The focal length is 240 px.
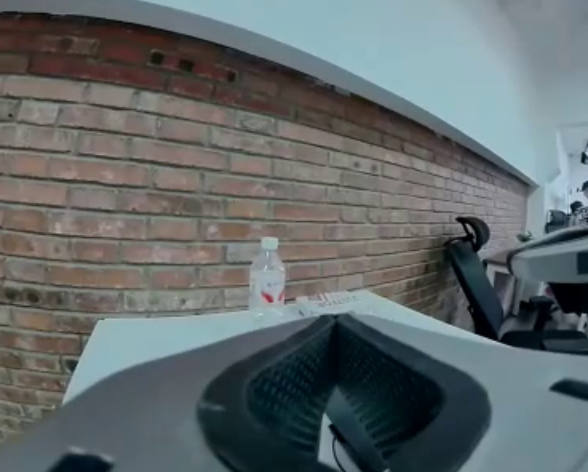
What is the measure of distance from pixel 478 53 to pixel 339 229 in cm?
129.4

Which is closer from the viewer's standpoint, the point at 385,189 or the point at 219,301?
the point at 219,301

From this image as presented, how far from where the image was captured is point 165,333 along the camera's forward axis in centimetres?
51.0

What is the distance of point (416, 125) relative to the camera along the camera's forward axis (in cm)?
89.8

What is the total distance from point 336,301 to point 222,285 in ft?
1.015

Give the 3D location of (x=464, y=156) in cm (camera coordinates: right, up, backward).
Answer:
(96.9, 43.7, -112.1)

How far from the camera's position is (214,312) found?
638 millimetres

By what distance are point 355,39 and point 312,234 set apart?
0.606 meters

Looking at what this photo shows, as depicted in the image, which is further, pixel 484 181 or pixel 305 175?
pixel 484 181

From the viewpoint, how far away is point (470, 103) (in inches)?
33.81

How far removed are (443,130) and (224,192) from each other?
94.8 cm

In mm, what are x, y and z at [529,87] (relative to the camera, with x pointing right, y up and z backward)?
(2129, 1296, -1309)

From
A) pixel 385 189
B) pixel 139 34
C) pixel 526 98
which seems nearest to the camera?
pixel 139 34

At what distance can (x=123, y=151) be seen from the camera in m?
0.489

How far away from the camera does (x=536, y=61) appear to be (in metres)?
1.247

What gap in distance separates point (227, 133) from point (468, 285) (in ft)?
3.244

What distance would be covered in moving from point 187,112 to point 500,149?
5.344 feet

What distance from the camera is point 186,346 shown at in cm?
47.6

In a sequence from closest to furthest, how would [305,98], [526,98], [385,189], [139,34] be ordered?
[139,34], [305,98], [385,189], [526,98]

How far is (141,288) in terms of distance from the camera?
552 millimetres

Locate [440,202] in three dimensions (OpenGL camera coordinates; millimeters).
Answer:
(714, 150, -1043)

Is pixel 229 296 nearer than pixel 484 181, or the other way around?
pixel 229 296

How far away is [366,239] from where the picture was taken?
2.768 feet
